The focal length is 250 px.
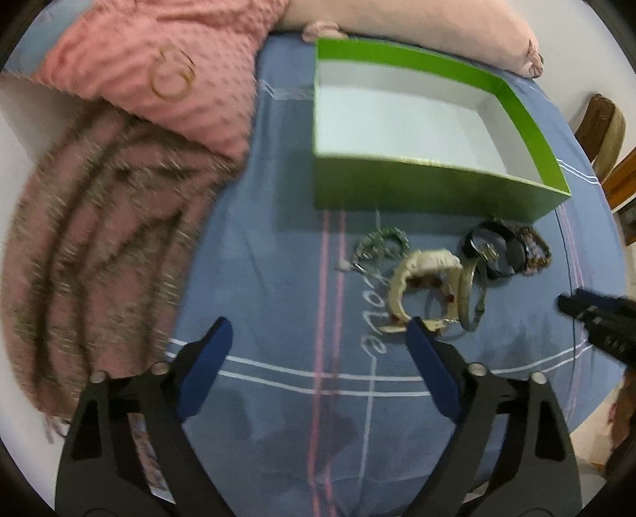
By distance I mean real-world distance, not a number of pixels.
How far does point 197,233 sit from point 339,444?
0.703ft

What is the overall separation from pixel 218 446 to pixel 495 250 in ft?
1.041

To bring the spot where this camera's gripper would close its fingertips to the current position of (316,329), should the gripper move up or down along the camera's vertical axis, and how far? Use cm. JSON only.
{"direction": "down", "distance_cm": 2.4}

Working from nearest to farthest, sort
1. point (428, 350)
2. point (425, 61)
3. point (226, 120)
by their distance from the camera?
point (428, 350)
point (226, 120)
point (425, 61)

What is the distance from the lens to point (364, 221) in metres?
0.213

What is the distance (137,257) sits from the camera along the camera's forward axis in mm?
158

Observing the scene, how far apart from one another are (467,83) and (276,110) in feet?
0.903

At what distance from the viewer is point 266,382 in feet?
0.554

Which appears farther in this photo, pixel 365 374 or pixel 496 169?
pixel 496 169

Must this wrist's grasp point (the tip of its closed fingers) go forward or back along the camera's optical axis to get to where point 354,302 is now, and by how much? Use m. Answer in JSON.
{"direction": "forward", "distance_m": 0.060}

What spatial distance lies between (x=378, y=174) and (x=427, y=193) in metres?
0.052

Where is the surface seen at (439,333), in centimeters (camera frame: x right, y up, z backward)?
(10.0, -6.5, -17.5)

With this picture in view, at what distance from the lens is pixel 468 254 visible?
0.198 m

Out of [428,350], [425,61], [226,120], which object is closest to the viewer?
[428,350]

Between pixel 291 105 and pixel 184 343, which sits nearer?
pixel 184 343

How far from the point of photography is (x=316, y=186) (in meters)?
0.181

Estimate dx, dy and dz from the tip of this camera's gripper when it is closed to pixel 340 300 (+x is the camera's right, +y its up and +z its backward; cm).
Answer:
(1.8, -0.2, -6.1)

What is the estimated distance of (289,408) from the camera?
0.533 ft

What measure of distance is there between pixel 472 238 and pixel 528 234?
9.1cm

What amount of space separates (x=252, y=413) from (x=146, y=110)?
25.7 cm

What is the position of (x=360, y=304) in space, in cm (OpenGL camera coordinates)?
(3.4, -4.1, -19.0)

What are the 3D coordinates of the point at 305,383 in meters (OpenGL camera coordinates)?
(-0.010, -0.100, -0.170)

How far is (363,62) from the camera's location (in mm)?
238

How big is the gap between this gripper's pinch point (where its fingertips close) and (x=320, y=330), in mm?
59

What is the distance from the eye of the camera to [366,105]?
0.262m

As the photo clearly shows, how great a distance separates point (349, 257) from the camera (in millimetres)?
202

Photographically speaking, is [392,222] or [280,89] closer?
[392,222]
